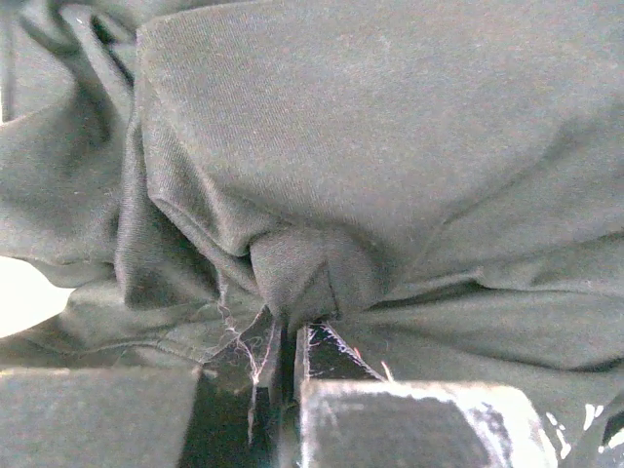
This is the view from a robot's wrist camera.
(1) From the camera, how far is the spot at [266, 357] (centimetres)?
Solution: About 8 centimetres
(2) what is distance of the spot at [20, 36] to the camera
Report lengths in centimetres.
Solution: About 11 centimetres
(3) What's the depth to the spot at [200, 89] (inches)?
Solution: About 4 inches
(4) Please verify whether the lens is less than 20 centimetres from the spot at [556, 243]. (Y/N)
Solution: Y
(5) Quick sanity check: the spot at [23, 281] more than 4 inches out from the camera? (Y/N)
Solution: Y
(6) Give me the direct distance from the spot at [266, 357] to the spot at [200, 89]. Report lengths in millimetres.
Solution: About 66 millimetres
